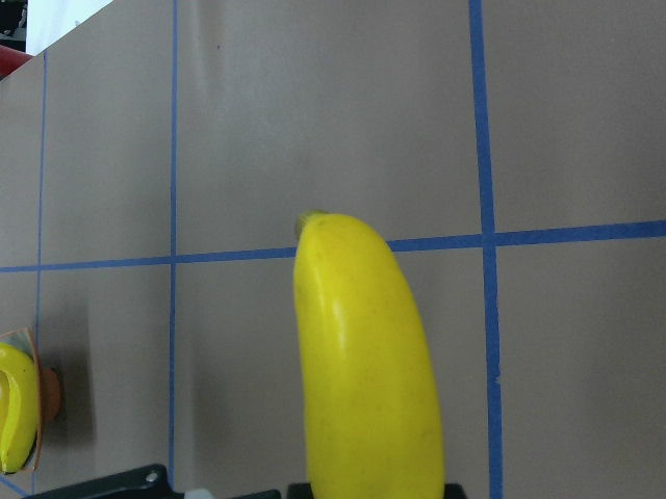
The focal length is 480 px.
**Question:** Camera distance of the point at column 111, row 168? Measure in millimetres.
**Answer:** About 705 millimetres

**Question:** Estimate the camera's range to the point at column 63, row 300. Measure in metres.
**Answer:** About 0.783 metres

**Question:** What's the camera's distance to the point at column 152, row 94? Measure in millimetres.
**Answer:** About 648 millimetres

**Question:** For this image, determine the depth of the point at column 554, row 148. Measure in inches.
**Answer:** About 13.2 inches

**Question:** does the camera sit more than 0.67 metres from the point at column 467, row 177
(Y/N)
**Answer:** N

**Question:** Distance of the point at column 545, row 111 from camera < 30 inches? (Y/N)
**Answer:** Y

